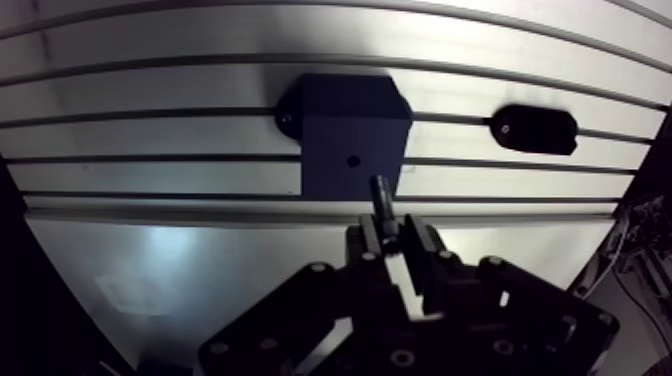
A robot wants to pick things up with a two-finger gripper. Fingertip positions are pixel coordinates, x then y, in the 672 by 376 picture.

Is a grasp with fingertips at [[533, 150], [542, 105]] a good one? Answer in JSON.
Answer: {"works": true}

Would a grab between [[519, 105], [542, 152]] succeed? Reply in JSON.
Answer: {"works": false, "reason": "slips"}

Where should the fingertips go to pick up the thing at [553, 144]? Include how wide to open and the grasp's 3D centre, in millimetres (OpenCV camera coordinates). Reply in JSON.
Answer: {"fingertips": [[523, 157], [548, 100]], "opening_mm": 68, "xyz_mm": [210, -60, 330]}

